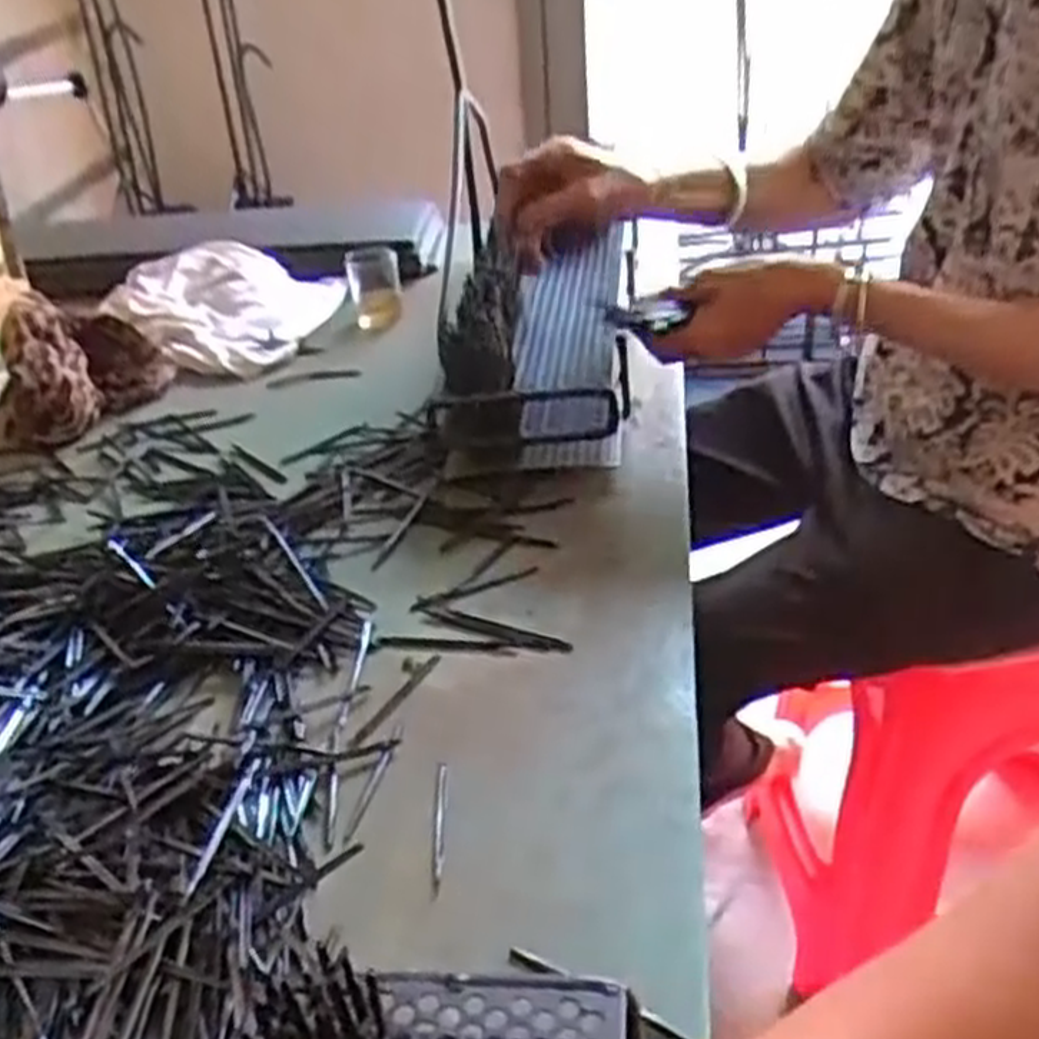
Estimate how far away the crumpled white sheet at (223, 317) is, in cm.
124.5
